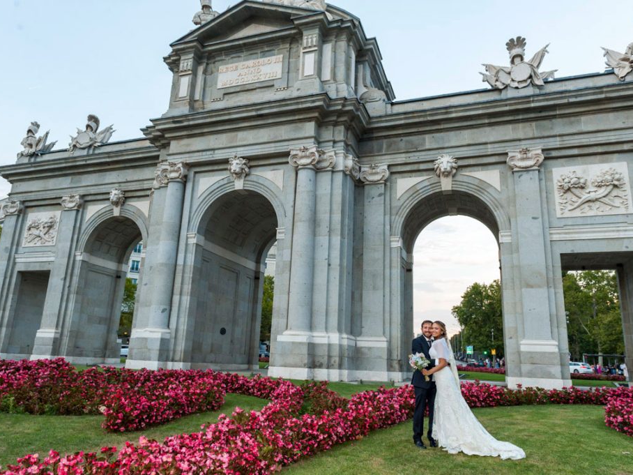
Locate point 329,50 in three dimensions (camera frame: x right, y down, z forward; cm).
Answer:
(56, -812, 2099)

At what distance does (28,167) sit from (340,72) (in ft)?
62.0

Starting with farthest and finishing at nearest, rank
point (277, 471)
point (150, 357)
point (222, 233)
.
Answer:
point (222, 233) → point (150, 357) → point (277, 471)

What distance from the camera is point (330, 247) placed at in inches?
729

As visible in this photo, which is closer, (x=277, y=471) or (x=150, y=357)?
(x=277, y=471)

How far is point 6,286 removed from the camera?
26.2m

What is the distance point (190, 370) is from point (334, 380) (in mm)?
5020

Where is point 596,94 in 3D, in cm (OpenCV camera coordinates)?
(1052, -537, 1817)

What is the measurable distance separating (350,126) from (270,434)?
48.6ft

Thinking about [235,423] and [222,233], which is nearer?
[235,423]

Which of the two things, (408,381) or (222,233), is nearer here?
(408,381)

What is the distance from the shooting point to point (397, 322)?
19.1 meters

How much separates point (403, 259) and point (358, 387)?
697 centimetres

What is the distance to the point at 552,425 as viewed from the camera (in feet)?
33.8

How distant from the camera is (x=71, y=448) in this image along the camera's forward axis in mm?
8152

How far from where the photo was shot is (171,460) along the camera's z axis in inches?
231

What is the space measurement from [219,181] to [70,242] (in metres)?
10.4

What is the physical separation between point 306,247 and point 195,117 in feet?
26.1

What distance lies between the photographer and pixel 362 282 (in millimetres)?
19740

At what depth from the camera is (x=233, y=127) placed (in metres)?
20.8

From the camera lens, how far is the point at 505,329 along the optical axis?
17927mm

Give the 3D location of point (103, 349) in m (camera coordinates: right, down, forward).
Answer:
(-11.73, 6.18, 26.56)

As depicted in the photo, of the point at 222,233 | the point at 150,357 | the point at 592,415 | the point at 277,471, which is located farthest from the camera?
the point at 222,233
